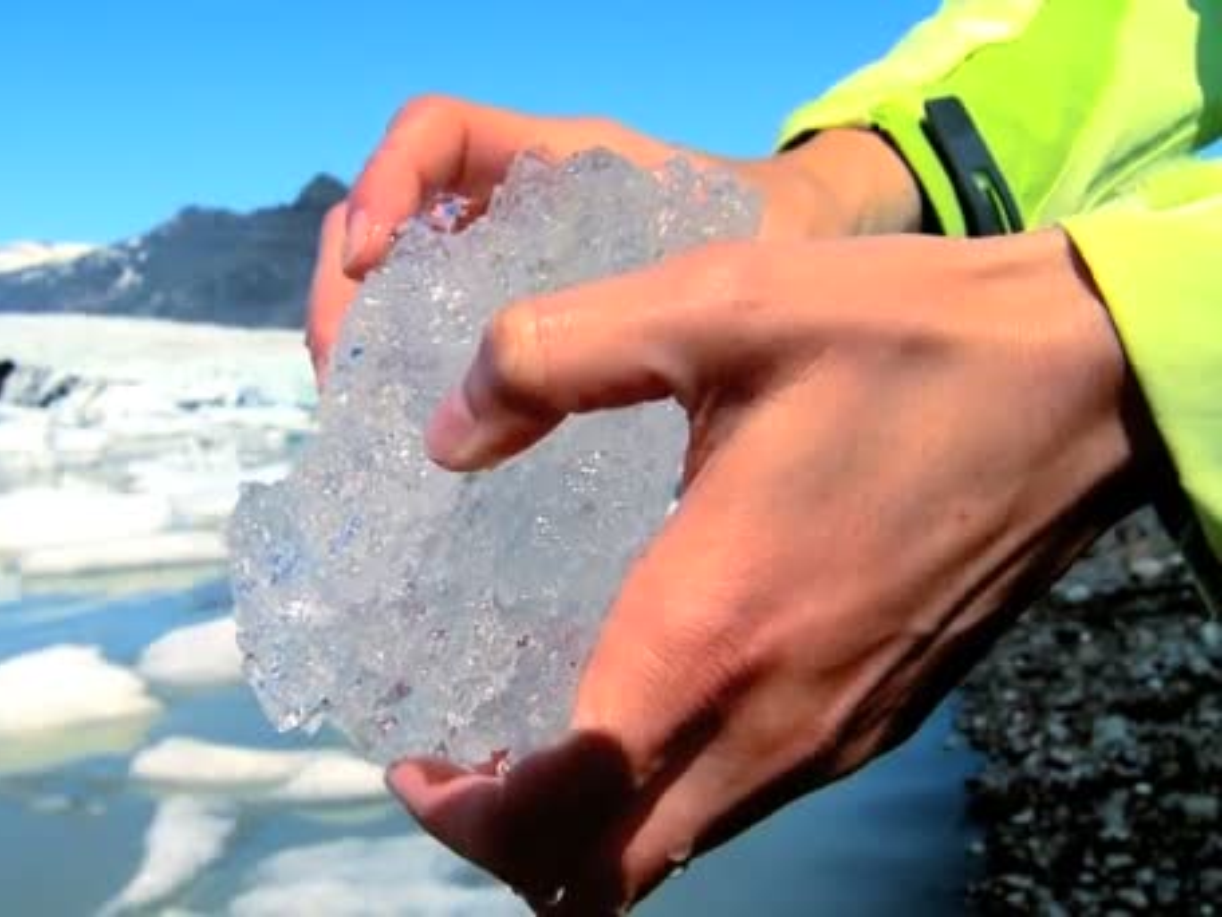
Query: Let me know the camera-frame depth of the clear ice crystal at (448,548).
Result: It's 0.580 m away.
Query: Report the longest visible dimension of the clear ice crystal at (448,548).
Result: Probably 0.170 m.
